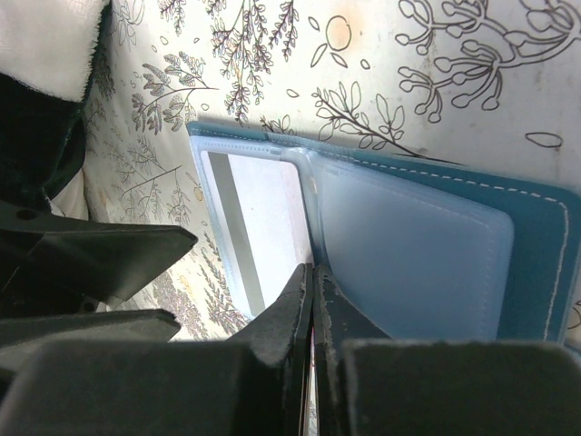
Please compare the point at (442, 96) and the point at (105, 234) and say which is nearer to the camera.
point at (442, 96)
need distance the point at (49, 79) to the point at (565, 130)
I need it in centimeters. Number only.
24.3
the depth at the point at (93, 90)? I need it in centimeters. Number only.
29.0
